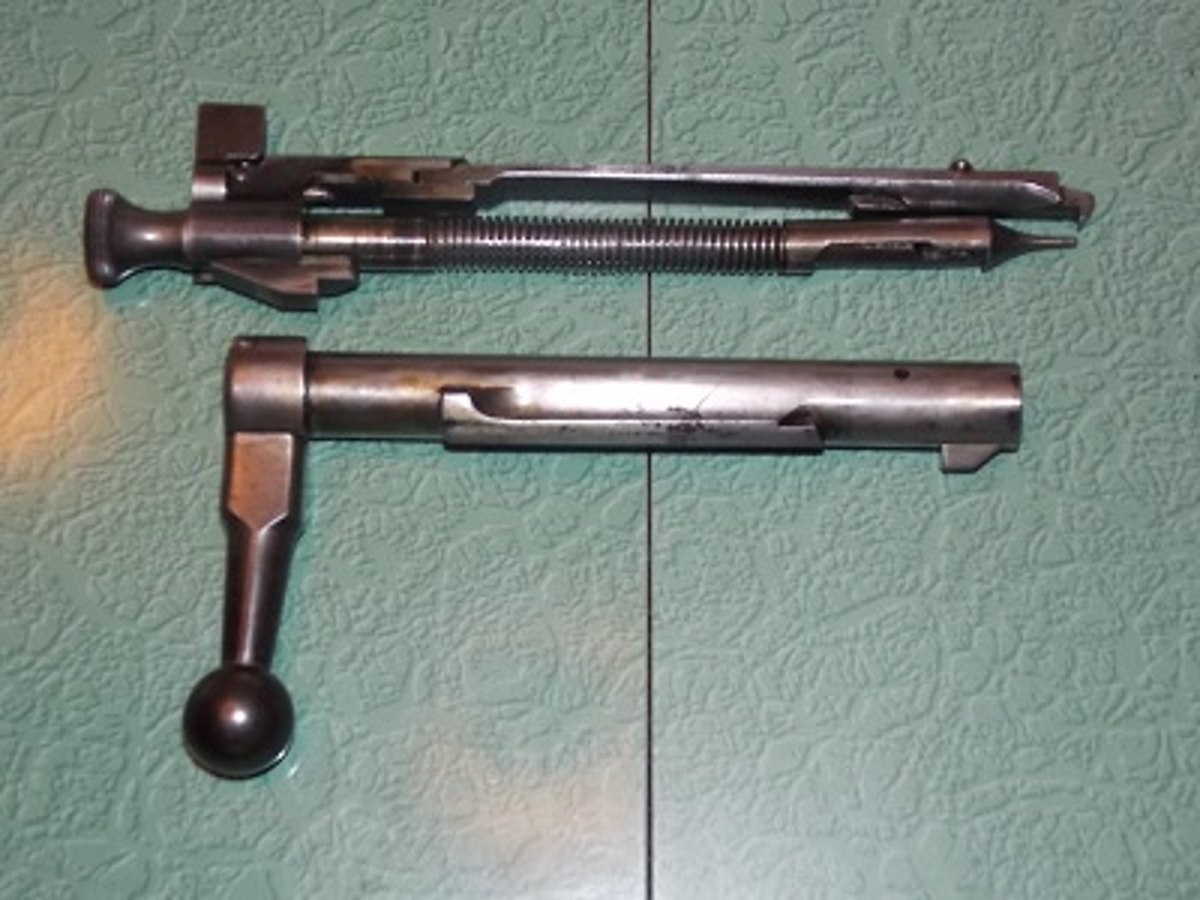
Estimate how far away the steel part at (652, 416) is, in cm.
45.8
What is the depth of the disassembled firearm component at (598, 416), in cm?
45.8
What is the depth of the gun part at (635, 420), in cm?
45.8
